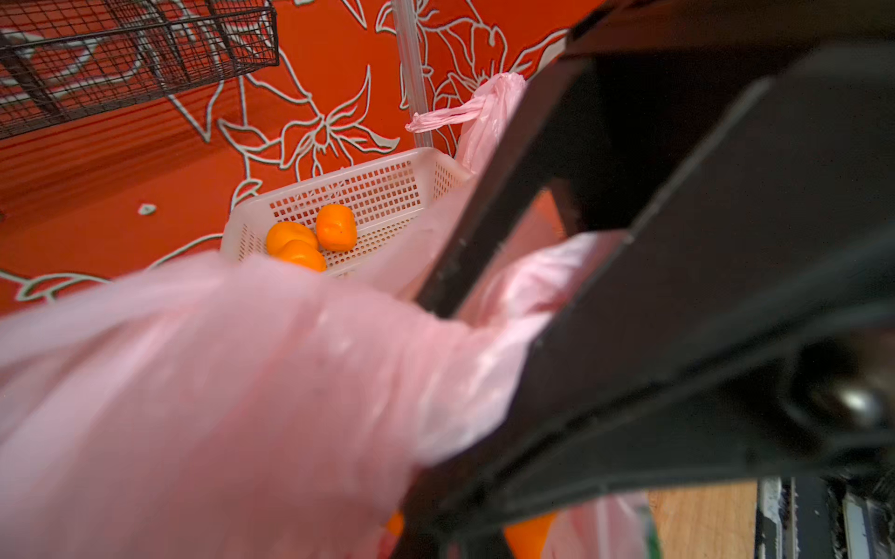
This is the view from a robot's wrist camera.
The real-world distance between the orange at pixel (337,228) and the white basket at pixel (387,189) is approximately 13.2 cm.
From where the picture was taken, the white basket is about 58.2 cm away.
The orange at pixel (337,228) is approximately 6.1 cm in width.
